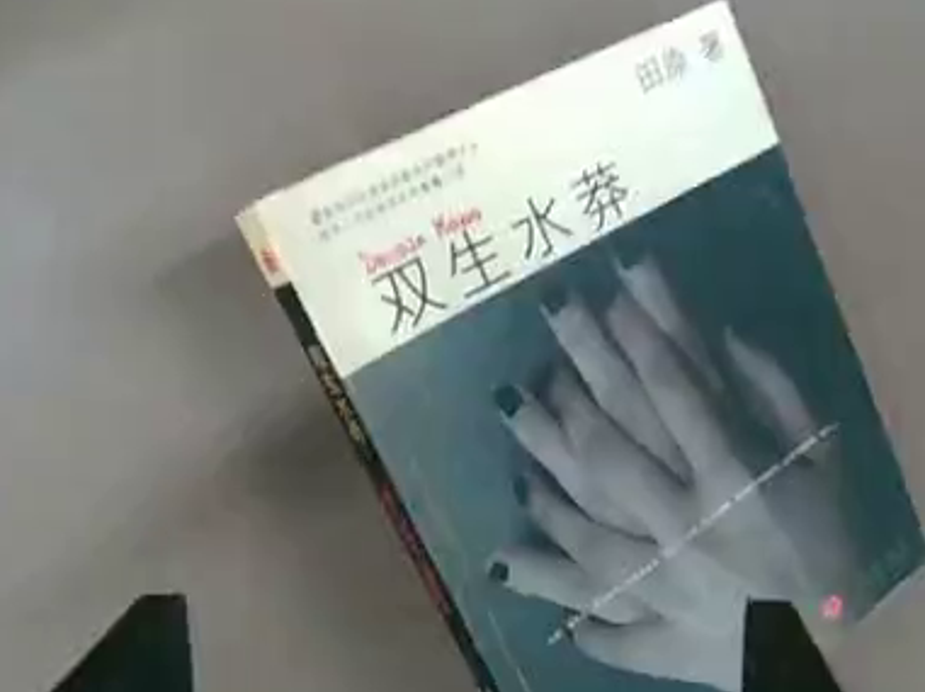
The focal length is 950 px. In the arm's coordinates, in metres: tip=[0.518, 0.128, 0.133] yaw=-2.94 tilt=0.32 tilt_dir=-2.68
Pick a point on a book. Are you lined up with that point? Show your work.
Book: at (562, 312)
Going straight down, the gripper lands at: (384, 486)
Error right in the image ≈ 0.054 m
Error up in the image ≈ 0.044 m
Image right, in the arm's axes = (cos(yaw), sin(yaw)) = (cos(-2.94), sin(-2.94)) = (-0.980, -0.200)
Image up, in the arm's axes = (-sin(yaw), cos(yaw)) = (0.200, -0.980)
Move = error right × image right + error up × image up = 0.054 × (-0.980, -0.200) + 0.044 × (0.200, -0.980) = (-0.044, -0.054) m
Target = tip + move = (0.518, 0.128) + (-0.044, -0.054) = (0.474, 0.074) m
Length of the move = √((-0.044)² + (-0.054)²) = 0.070 m
Lined up (within 0.02 m)? 0.070 ≥ 0.02, so no
